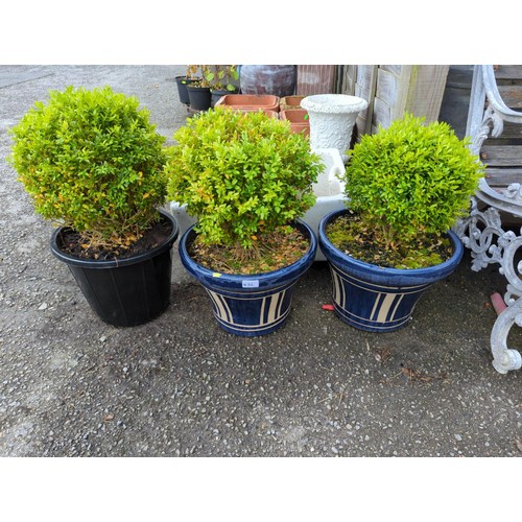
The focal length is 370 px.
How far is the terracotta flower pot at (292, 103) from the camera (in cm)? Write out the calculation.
Edges: (280, 99), (304, 96)
Actual size ≈ 31.8 cm
Size in the image = √((304 - 280)² + (99 - 96)²) = 24 px
Distance from the camera = focal length · actual size / size in the image = 370 · 31.8 / 24 = 490.2 cm
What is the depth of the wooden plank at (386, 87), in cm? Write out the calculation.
Edges: (391, 72), (388, 105)
Actual size ≈ 28.1 cm
Size in the image = √((391 - 388)² + (105 - 72)²) = 33 px
Distance from the camera = focal length · actual size / size in the image = 370 · 28.1 / 33 = 315.1 cm
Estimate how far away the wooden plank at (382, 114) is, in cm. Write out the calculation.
Edges: (376, 97), (374, 132)
Actual size ≈ 30.9 cm
Size in the image = √((376 - 374)² + (132 - 97)²) = 35 px
Distance from the camera = focal length · actual size / size in the image = 370 · 30.9 / 35 = 326.7 cm
